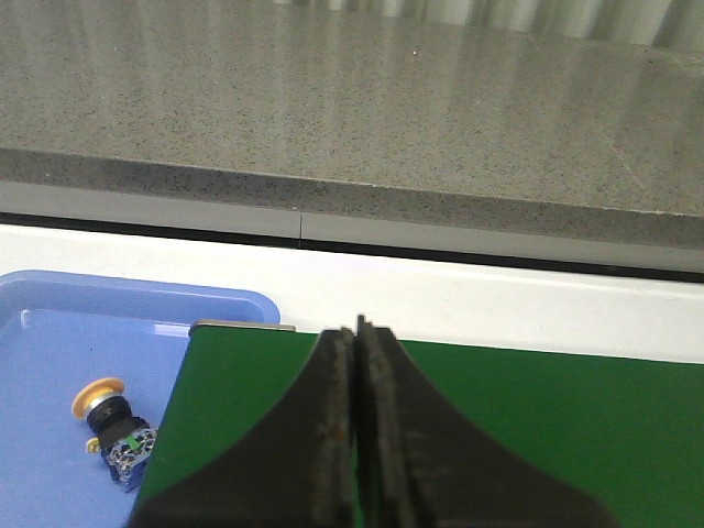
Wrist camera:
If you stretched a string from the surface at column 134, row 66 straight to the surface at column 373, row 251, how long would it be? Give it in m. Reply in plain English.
Straight-line distance, the surface at column 134, row 66 to the surface at column 373, row 251: 0.418 metres.
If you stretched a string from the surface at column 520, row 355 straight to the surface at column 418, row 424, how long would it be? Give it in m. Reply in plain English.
Straight-line distance, the surface at column 520, row 355 to the surface at column 418, row 424: 0.370 metres.
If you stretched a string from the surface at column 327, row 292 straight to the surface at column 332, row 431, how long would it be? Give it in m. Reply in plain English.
Straight-line distance, the surface at column 327, row 292 to the surface at column 332, row 431: 0.484 metres.
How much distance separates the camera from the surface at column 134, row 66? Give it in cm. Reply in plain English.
The z-distance from the camera to the surface at column 134, row 66 is 73.4 centimetres.
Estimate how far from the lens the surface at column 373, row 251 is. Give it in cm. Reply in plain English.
The surface at column 373, row 251 sits 62.4 centimetres from the camera.
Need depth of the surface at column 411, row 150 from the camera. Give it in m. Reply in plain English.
From where the picture was taken, the surface at column 411, row 150 is about 0.625 metres away.
